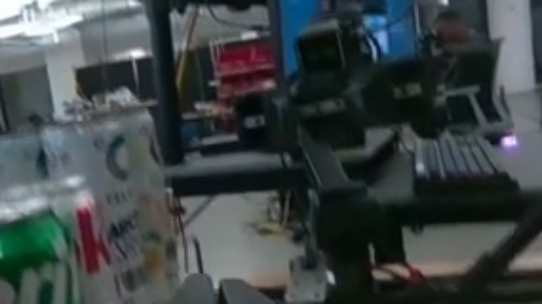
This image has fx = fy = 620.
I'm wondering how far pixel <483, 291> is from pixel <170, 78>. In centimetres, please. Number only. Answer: 75.6
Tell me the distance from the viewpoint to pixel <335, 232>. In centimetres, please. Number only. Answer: 78.4
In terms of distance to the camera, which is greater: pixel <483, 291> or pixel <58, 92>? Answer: pixel <58, 92>
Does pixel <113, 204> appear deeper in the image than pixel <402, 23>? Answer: No
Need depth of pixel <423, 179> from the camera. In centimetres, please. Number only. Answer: 109.3
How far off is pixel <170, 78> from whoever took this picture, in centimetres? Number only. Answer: 128.4
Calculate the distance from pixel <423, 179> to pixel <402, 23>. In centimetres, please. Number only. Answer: 58.1
